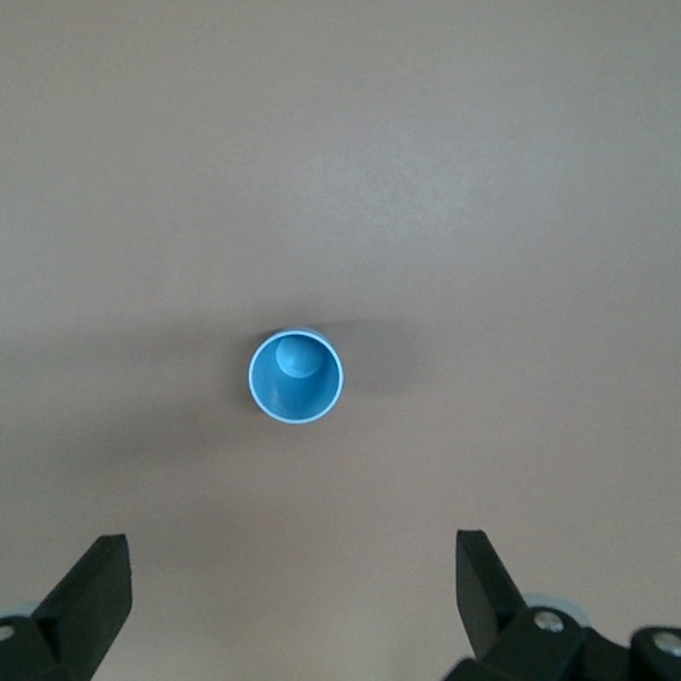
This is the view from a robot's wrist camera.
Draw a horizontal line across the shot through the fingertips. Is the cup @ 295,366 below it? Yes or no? No
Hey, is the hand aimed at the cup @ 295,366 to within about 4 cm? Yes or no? Yes
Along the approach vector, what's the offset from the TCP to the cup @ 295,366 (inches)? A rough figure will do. Roughly 16 in
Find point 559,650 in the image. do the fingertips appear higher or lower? Higher
